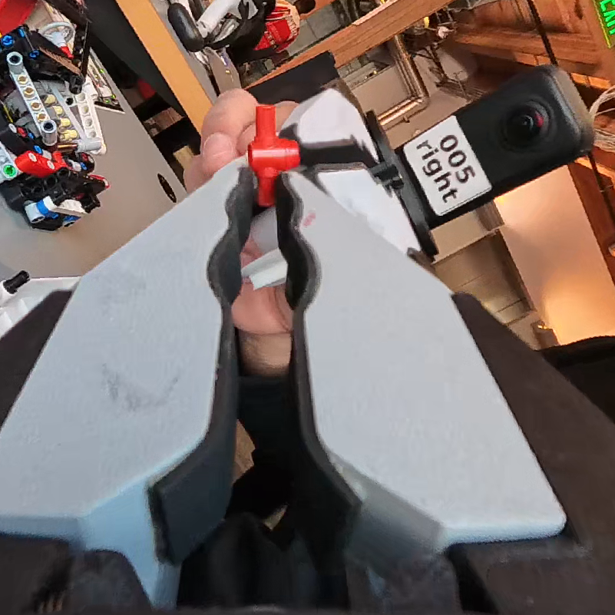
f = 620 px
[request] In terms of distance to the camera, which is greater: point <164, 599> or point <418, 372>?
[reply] point <164, 599>
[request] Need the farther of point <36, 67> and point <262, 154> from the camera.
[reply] point <36, 67>
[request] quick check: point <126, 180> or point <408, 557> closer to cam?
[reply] point <408, 557>
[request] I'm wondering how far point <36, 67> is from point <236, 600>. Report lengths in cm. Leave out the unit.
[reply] 28.1
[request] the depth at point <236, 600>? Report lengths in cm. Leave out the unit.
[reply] 31.0
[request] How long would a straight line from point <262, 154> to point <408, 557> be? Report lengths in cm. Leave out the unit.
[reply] 9.3
